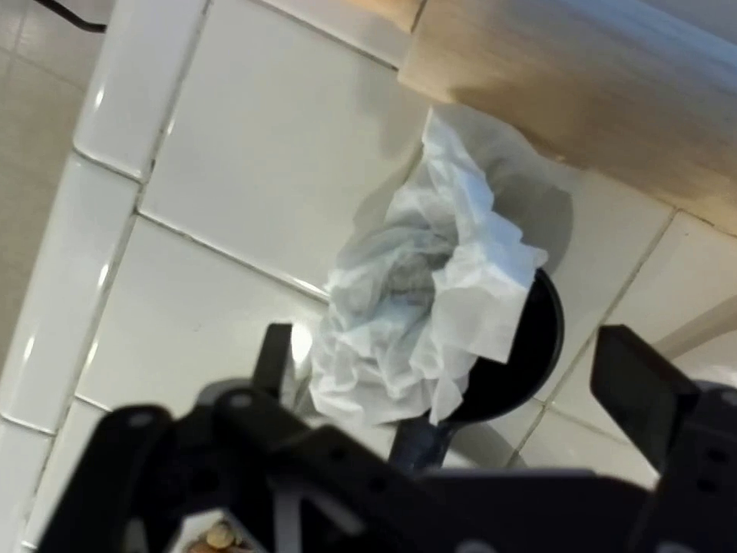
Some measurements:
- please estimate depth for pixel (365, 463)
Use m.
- 0.089 meters
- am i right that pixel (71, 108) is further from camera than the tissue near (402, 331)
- Yes
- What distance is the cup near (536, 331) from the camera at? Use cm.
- 21.1 centimeters
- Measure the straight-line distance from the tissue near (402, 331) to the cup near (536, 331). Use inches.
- 2.0 inches
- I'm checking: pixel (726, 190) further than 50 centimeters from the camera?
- No
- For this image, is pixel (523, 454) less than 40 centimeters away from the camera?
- Yes
